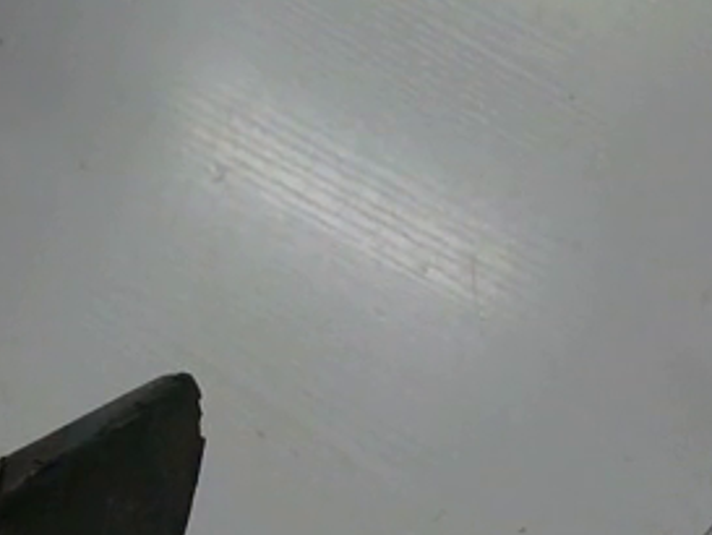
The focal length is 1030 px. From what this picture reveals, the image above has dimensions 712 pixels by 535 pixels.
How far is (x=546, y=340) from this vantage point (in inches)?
13.33

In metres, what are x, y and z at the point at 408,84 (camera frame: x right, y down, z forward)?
(0.018, -0.061, 0.346)

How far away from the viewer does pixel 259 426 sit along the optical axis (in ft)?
1.300

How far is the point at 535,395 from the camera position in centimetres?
34.3

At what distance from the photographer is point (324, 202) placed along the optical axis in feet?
1.206

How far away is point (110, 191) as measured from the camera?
1.341 ft

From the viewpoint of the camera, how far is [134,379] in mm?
419

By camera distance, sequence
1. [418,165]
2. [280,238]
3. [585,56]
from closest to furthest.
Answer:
1. [585,56]
2. [418,165]
3. [280,238]

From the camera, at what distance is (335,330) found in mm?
374

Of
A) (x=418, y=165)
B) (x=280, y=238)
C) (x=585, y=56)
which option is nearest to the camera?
(x=585, y=56)

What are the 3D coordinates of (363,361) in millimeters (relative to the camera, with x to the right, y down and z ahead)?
(4, 34, 371)

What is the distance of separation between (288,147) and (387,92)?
4.3 centimetres

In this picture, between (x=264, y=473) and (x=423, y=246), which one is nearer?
(x=423, y=246)

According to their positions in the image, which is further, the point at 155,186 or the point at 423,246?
the point at 155,186

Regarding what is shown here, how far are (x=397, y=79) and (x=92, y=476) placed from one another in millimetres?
250

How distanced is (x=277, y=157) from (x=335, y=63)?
1.59 inches

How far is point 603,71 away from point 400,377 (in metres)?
0.128

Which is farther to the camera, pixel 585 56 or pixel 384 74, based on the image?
pixel 384 74

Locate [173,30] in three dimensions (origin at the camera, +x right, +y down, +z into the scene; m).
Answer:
(-0.065, -0.086, 0.384)

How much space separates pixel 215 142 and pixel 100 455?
10.79 inches

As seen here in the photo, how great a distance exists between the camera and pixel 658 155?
12.28 inches

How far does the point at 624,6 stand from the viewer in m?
0.309

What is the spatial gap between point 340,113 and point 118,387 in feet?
0.486
